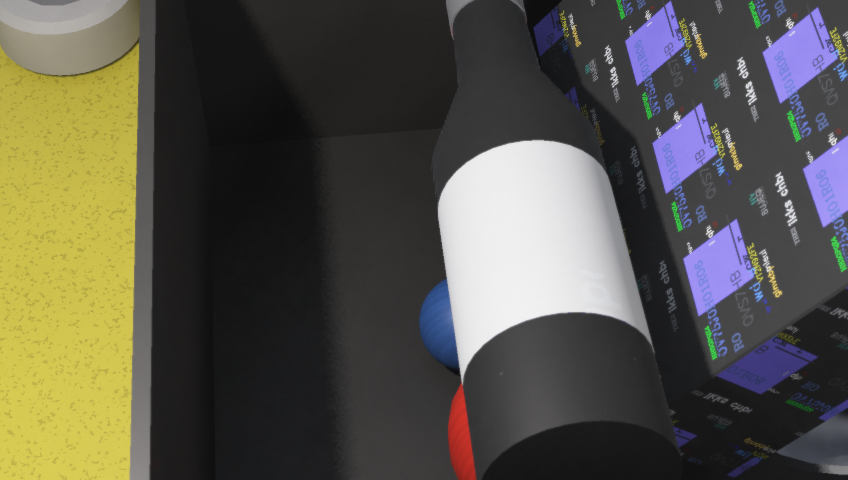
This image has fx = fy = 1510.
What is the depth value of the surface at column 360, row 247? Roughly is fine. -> That's 662 millimetres.
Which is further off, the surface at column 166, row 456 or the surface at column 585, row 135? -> The surface at column 585, row 135 is further away.
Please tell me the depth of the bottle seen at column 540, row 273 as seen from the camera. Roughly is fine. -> 456 millimetres or so.
